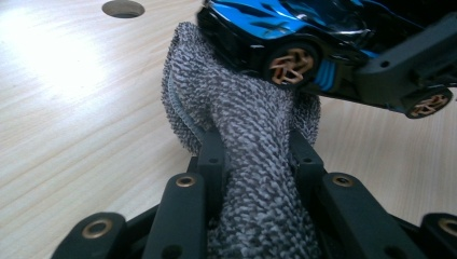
[request] i wonder if the wheel at (291, 67) is wider than 3 cm
[reply] no
[request] Distance, the grey knitted cloth at (282, 235) to the wheel at (291, 67) (cm)? Digits only.
[reply] 6.2
[request] Of the grey knitted cloth at (282, 235) and the blue toy car at (298, 42), which one is farther from the camera?
[reply] blue toy car
